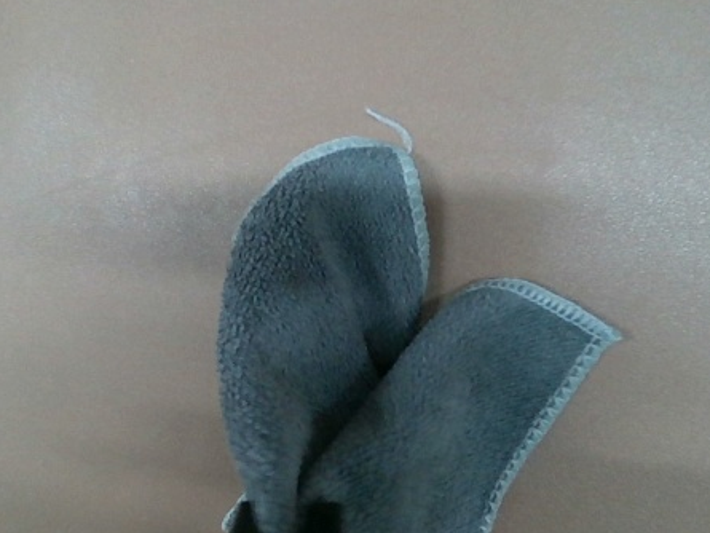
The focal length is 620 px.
does the point at [362, 56] exceed 30 centimetres in distance from the camera
True or false? false
Of the point at [350, 525] and the point at [334, 106], which has the smaller depth? the point at [350, 525]
Camera-to-towel at [374, 371] range in cm? Roughly is fine. 20 centimetres
